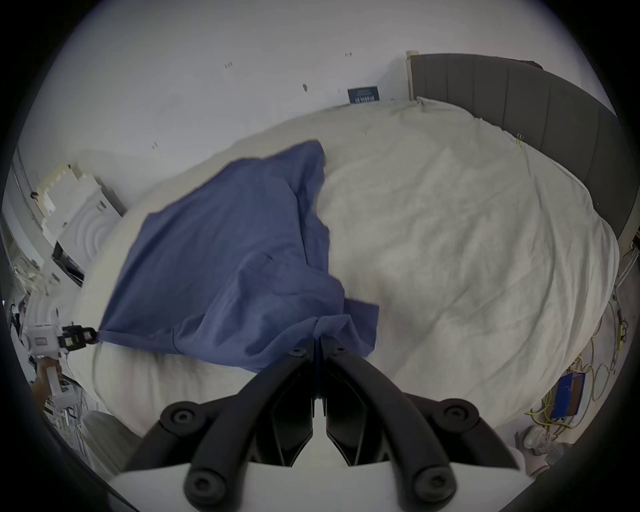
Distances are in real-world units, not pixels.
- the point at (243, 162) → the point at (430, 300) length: 48.7 centimetres.
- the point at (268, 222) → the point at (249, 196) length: 9.8 centimetres.
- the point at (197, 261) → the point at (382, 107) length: 88.3 centimetres.
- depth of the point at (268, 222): 27.5 centimetres.
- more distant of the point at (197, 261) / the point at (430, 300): The point at (197, 261).
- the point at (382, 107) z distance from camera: 62.9 centimetres.
